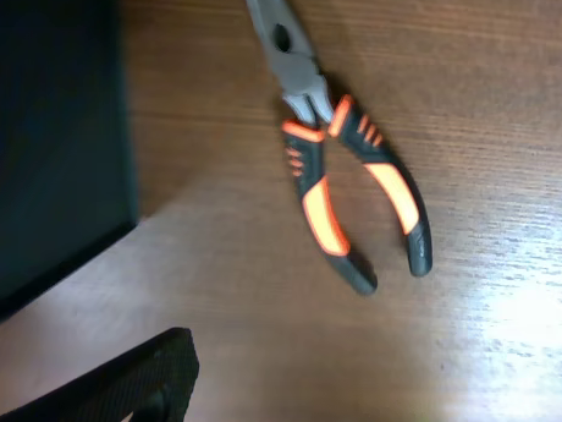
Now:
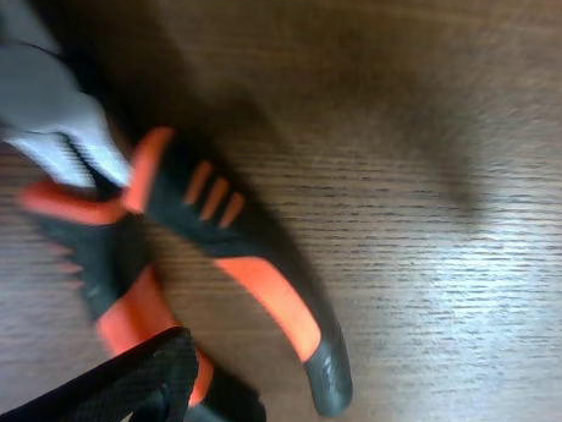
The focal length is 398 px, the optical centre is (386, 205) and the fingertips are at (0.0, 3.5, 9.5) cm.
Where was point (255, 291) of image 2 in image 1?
[384, 187]
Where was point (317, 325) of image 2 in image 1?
[417, 210]
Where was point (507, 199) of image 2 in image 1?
[537, 147]
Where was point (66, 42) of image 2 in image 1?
[314, 50]
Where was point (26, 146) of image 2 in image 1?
[290, 101]
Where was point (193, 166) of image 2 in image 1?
[361, 116]
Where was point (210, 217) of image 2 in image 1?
[368, 140]
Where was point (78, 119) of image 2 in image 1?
[315, 87]
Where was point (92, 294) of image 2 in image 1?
[302, 182]
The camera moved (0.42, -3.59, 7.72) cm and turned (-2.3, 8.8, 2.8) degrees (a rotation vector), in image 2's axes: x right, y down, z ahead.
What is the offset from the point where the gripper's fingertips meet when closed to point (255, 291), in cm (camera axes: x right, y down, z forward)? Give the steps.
Match in image 1: (384, 187)
Lens distortion: small
Corrected for the turn = (384, 187) rotated by (2.3, -8.8, -2.8) degrees = (321, 172)
Disparity in y = 172 - 291 = -119 px
Pixels from centre = 172 - 205 = -33 px
Depth = (focal length × move down - pixels from centre × move ahead) / disparity = (398 × (-3.59) - (-33) × 7.72) / (-119) = (-1428.82 - (-254.76)) / (-119) = -1174.06 / (-119) = 9.9 cm
Right of the camera = (x - centre x) × depth / focal length = (255 - 386) × 9.9 / 398 = -3.3 cm
Down from the camera = (y - centre y) × depth / focal length = (291 - 205) × 9.9 / 398 = 2.1 cm
From the fingertips = (right, down, depth) - fingertips = (-3.3, 2.1, 9.9) - (0.0, 3.5, 9.5) = (-3.3, -1.4, 0.4) cm
Between the fingers? maybe
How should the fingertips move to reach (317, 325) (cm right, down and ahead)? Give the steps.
Match in image 1: (417, 210)
Lens distortion: small
Corrected for the turn = (417, 210) rotated by (2.3, -8.8, -2.8) degrees = (356, 194)
Disparity in y = 194 - 325 = -131 px
Pixels from centre = 194 - 205 = -11 px
Depth = (focal length × move down - pixels from centre × move ahead) / disparity = (398 × (-3.59) - (-11) × 7.72) / (-131) = (-1428.82 - (-84.92)) / (-131) = -1343.9 / (-131) = 10.3 cm
Right of the camera = (x - centre x) × depth / focal length = (317 - 386) × 10.3 / 398 = -1.8 cm
Down from the camera = (y - centre y) × depth / focal length = (325 - 205) × 10.3 / 398 = 3.1 cm
From the fingertips = (right, down, depth) - fingertips = (-1.8, 3.1, 10.3) - (0.0, 3.5, 9.5) = (-1.8, -0.4, 0.8) cm
Between the fingers? maybe
